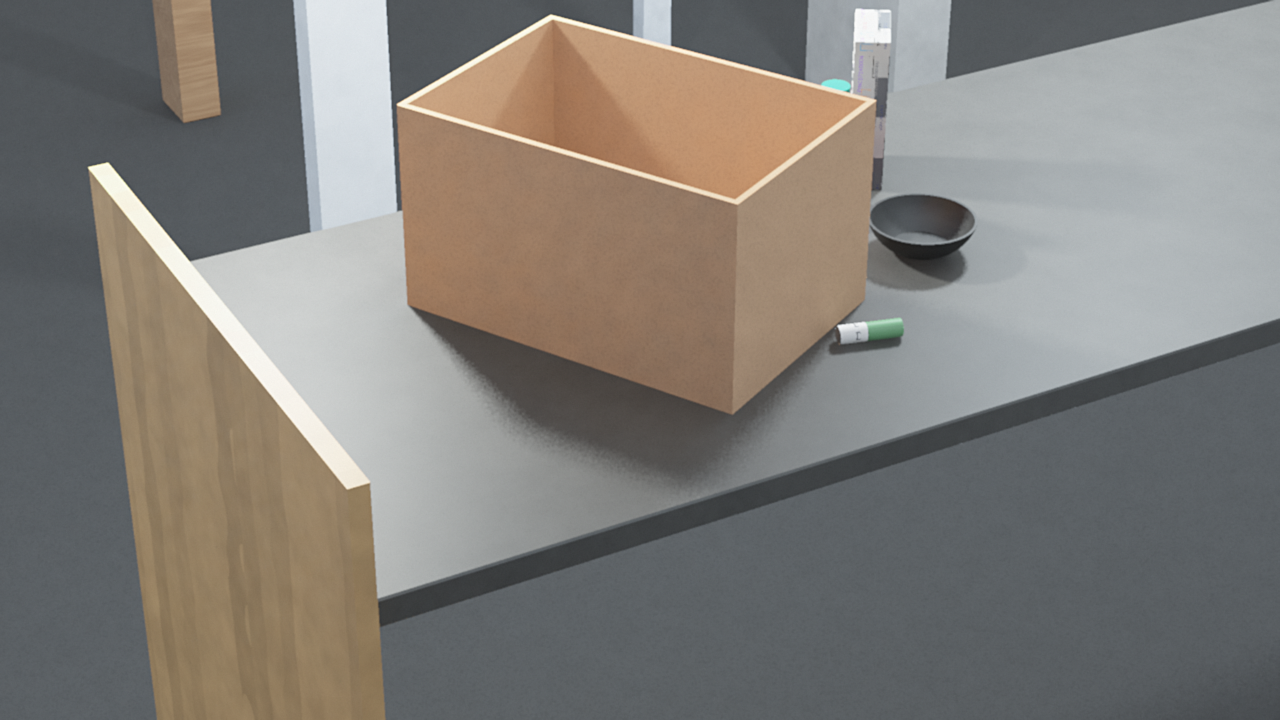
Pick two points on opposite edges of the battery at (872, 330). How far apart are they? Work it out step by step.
True size ≈ 6.7 cm
Endpoints: (836, 335), (903, 327)
Apparent size = √((903 − 836)² + (335 − 327)²) = 67 px
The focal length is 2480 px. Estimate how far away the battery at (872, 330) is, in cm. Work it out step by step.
Depth = focal length × true size / apparent size = 2480 × 6.7 / 67 = 248.0 cm
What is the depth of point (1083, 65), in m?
2.989
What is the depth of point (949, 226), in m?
2.605
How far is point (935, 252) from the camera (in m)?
2.534
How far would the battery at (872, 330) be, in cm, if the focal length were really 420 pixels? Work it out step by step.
Depth = focal length × true size / apparent size = 420 × 6.7 / 67 = 42.0 cm
